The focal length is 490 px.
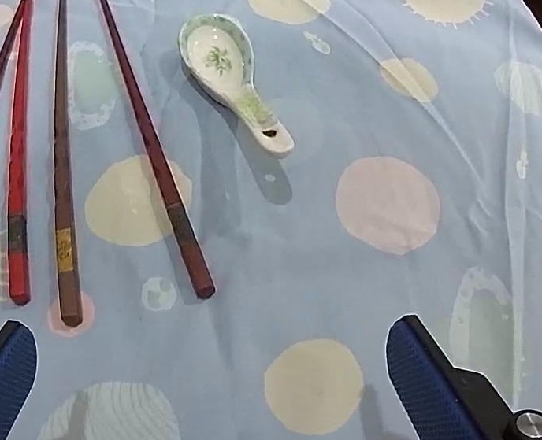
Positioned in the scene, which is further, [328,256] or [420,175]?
[420,175]

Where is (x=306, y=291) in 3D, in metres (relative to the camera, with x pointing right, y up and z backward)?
(0.013, -0.027, -0.180)

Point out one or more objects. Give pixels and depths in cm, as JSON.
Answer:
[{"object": "blue dotted cloth", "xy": [447, 141], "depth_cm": 22.4}]

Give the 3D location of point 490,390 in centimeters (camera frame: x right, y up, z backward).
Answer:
(4.4, -3.4, -8.6)

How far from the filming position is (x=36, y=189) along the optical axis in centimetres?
19.9

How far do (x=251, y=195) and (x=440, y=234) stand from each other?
81mm

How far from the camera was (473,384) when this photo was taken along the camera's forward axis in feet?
0.288

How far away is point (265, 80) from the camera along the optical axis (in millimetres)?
240

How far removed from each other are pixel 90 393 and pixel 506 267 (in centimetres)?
16.7

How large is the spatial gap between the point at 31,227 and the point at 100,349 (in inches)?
2.58

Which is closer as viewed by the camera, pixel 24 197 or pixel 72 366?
pixel 72 366

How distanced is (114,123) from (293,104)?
0.285ft

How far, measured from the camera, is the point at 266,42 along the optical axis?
0.255m

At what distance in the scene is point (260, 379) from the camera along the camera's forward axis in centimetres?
16.0

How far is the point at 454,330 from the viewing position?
17.3 cm

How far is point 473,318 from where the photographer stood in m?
0.175

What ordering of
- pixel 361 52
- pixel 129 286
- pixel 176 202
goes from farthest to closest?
pixel 361 52 → pixel 176 202 → pixel 129 286

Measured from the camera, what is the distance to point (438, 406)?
90 millimetres
